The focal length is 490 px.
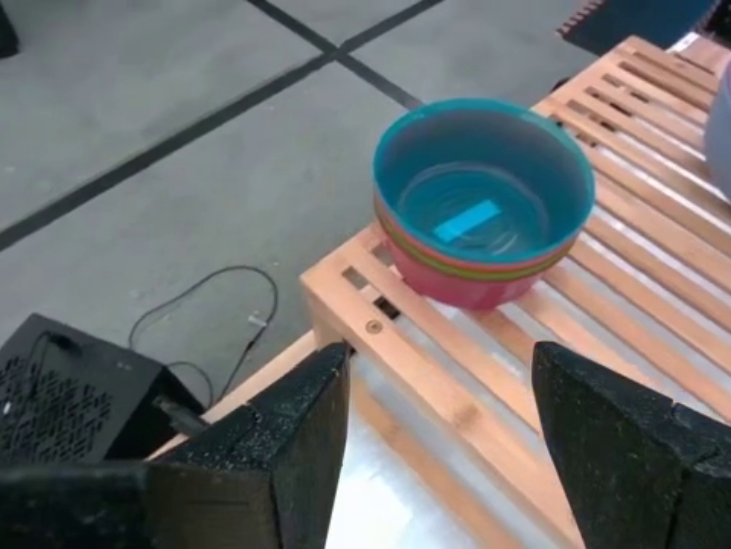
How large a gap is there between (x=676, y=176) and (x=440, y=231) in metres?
0.203

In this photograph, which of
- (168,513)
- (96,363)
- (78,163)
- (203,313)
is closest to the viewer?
(168,513)

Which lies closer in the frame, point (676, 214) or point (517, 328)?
point (517, 328)

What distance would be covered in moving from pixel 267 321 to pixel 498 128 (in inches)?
46.97

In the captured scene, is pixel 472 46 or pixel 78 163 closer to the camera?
pixel 78 163

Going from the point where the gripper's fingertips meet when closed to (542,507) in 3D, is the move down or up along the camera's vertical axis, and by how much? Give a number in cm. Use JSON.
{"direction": "down", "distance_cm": 9.5}

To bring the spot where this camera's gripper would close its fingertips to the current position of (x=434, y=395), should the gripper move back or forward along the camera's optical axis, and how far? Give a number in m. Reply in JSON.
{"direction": "forward", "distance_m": 0.157}

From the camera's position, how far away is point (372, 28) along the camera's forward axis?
2.250 metres

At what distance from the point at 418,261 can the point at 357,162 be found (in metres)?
1.552

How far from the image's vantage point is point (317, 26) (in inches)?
88.36

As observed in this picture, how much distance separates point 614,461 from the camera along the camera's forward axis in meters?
0.071

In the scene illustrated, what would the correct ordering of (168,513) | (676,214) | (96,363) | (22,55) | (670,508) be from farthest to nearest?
(22,55) → (96,363) → (676,214) → (670,508) → (168,513)

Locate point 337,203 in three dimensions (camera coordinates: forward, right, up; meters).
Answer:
(1.659, -0.090, 0.236)

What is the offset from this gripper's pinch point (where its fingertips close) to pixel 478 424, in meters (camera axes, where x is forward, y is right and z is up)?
(0.148, 0.043, -0.059)

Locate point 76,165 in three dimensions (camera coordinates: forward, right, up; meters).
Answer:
(1.784, -1.006, 0.381)

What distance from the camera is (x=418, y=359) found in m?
0.276

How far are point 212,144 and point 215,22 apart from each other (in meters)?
0.800

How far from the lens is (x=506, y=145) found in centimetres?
30.3

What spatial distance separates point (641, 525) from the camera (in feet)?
0.212

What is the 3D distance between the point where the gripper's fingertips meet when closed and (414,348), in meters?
0.173

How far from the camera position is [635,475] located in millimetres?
66

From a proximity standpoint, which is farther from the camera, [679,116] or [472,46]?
[472,46]

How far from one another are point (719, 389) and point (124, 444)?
0.727 m

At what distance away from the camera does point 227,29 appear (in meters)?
2.226

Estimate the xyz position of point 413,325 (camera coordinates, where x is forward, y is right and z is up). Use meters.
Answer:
(0.311, 0.031, -0.032)

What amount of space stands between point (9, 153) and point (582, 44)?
93.41 inches

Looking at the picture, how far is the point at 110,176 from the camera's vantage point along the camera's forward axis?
1.752 metres
